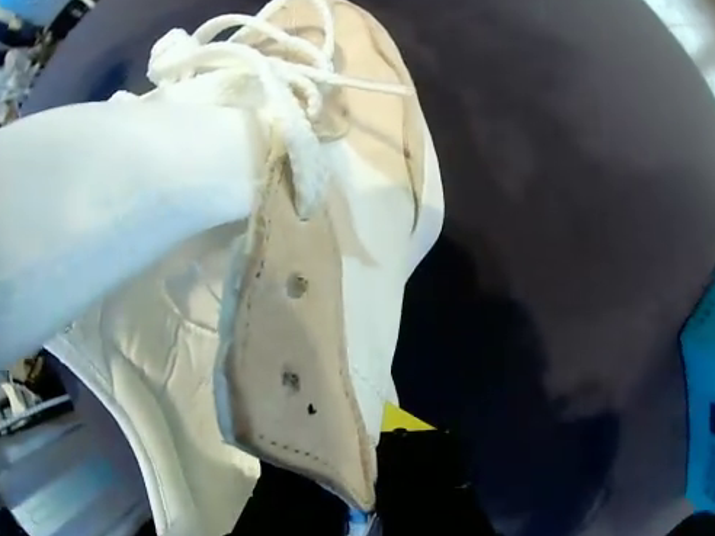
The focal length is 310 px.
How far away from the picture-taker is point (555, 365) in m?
0.180

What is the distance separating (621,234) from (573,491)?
0.239 meters

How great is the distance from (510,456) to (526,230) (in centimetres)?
17.5

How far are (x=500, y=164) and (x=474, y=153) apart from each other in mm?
20

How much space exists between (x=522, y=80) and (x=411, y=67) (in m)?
0.086

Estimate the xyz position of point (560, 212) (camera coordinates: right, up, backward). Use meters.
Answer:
(0.140, 0.041, -0.177)

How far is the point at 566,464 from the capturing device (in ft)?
0.584

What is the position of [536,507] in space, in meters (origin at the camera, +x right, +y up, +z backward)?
(0.167, -0.221, -0.181)

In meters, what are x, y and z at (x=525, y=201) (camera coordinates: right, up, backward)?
(0.112, 0.047, -0.181)

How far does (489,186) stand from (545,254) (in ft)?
0.199

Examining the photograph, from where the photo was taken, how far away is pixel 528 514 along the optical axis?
0.597 ft

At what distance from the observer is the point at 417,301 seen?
0.634 ft

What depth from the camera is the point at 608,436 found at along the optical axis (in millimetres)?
172

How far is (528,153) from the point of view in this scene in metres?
0.179

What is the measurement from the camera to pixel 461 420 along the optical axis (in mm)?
191

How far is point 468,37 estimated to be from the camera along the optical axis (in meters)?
0.180

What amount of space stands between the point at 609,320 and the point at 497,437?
0.126m

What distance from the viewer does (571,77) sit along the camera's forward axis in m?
0.169
